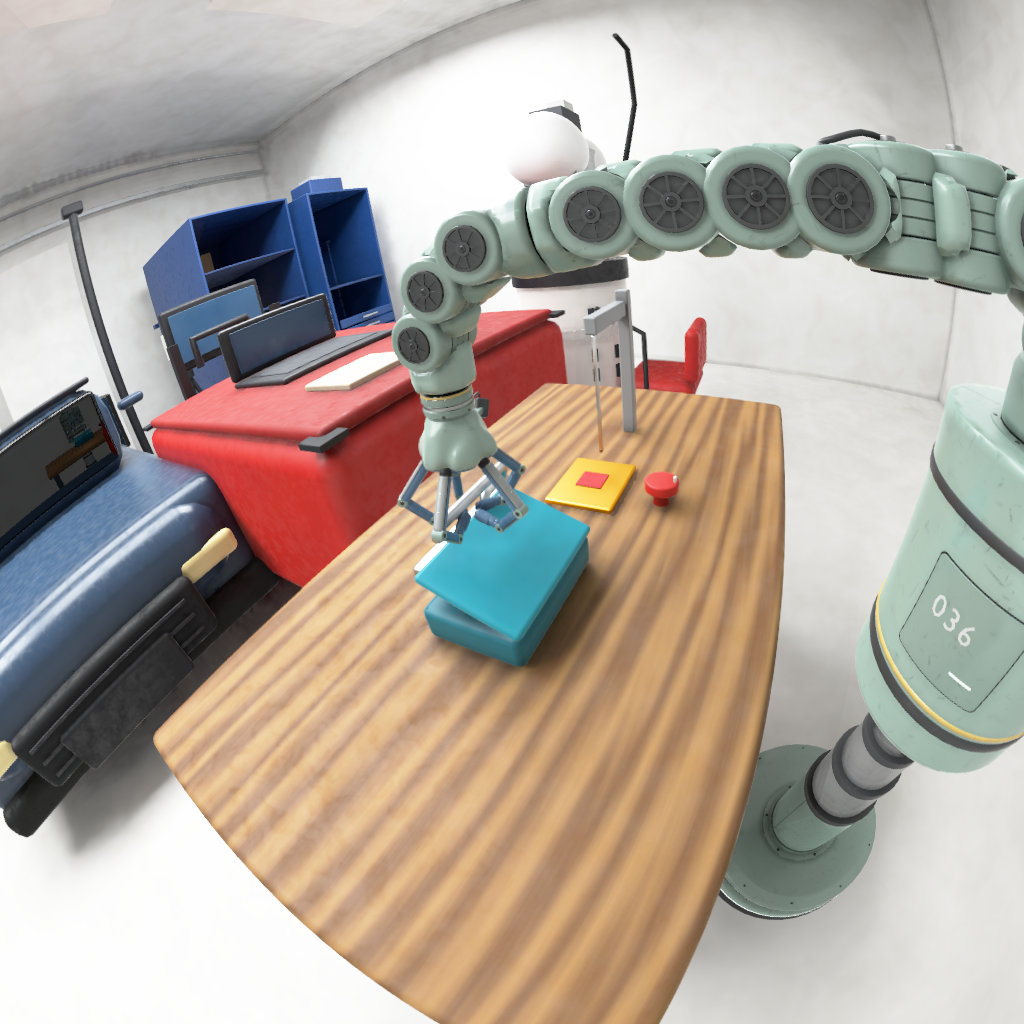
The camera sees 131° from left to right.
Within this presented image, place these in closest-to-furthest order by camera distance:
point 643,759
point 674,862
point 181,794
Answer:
point 674,862 → point 643,759 → point 181,794

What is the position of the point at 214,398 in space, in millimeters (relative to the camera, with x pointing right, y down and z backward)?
(-1449, -553, -1802)

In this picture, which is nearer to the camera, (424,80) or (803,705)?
(803,705)

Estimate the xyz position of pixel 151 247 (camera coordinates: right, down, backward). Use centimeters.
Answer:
(-493.8, -362.3, -395.1)

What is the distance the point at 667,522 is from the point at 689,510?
5.9 cm

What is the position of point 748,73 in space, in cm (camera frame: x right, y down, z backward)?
(203.3, -376.9, -211.5)

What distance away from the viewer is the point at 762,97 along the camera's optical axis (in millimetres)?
2212

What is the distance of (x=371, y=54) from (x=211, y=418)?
206.41 inches

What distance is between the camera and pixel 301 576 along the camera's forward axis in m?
1.559

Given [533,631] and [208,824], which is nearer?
[533,631]

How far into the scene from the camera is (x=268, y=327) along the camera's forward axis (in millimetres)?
1866

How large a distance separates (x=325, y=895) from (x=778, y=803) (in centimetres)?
90.0

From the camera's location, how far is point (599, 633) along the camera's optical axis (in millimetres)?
601

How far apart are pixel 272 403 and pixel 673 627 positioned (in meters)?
1.448

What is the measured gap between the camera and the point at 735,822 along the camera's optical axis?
0.349 meters

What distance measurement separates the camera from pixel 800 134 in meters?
2.265

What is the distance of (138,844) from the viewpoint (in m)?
0.907

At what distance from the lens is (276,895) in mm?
324

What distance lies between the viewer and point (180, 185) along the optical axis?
12.574 feet

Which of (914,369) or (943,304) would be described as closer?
(943,304)

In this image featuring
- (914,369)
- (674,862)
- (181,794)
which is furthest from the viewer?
(914,369)

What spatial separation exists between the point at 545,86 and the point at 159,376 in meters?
5.944

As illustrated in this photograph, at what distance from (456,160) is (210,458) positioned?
14.586 feet
